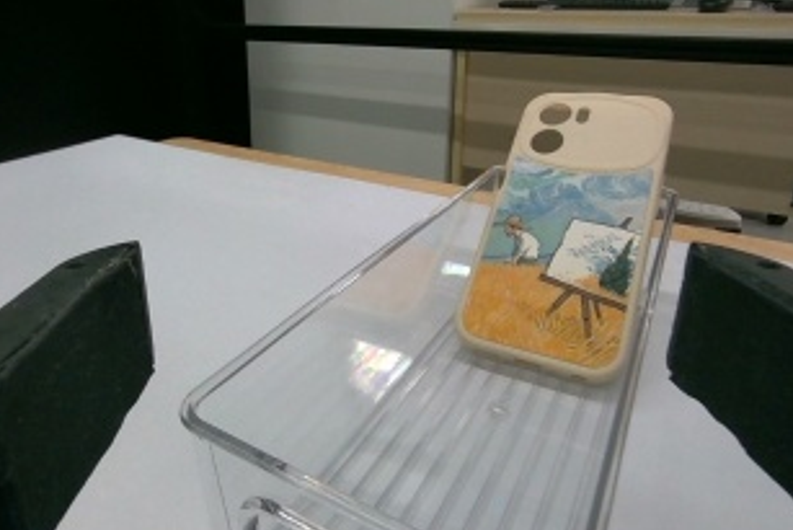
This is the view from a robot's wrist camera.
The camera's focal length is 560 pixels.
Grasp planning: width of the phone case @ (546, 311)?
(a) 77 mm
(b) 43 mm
(a)
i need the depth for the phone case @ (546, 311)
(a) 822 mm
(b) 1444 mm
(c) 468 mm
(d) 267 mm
(d)
